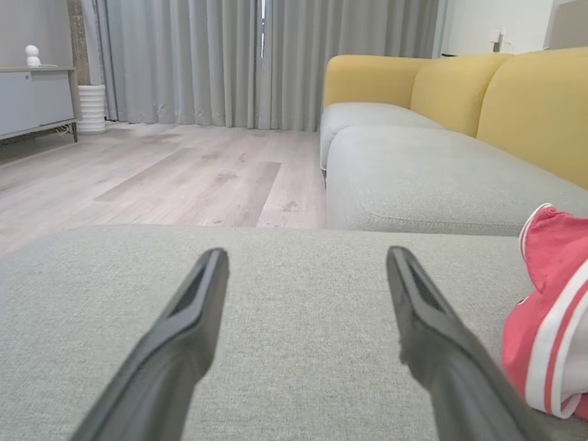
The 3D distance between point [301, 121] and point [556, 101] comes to 2.8 metres.
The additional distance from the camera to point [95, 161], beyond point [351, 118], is 0.4 metres.
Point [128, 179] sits 2.0 metres from the camera.
